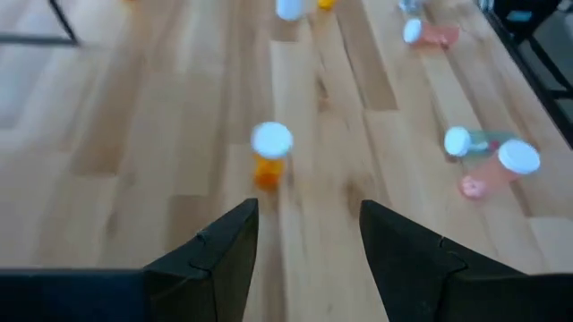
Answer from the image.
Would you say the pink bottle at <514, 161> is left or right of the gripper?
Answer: Right
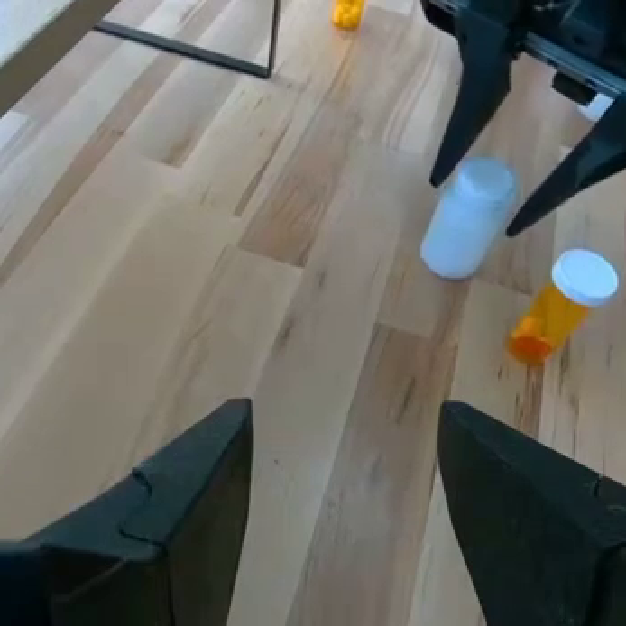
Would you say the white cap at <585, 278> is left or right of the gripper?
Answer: Right
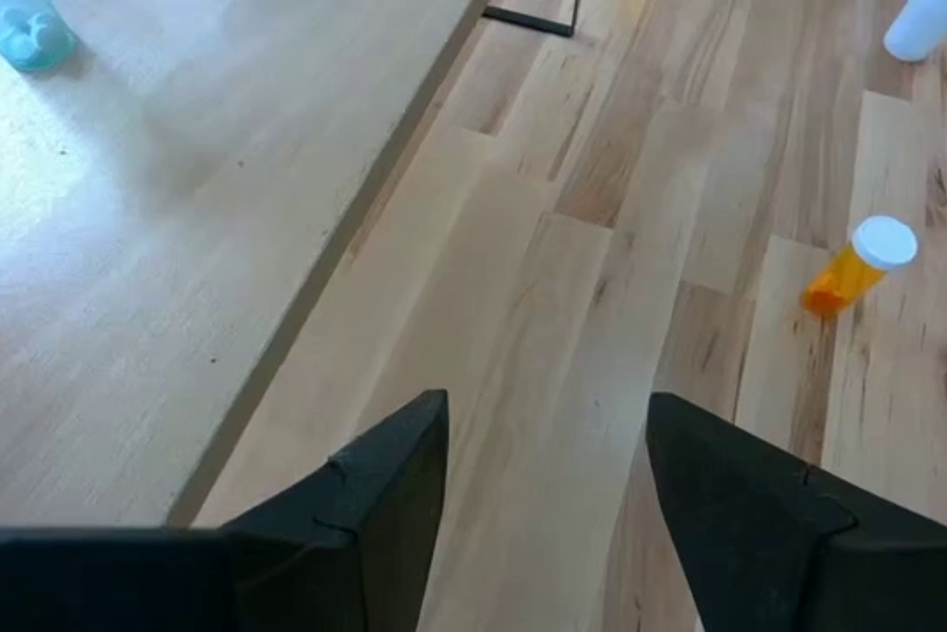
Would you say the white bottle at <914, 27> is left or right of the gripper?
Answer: Right
